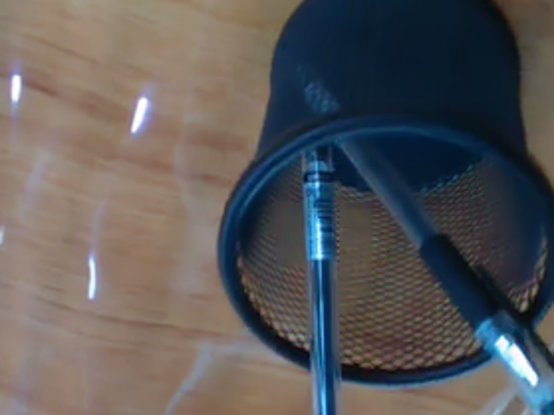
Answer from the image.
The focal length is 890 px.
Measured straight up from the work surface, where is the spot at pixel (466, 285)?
9 cm
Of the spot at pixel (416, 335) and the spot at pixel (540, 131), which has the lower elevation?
The spot at pixel (540, 131)
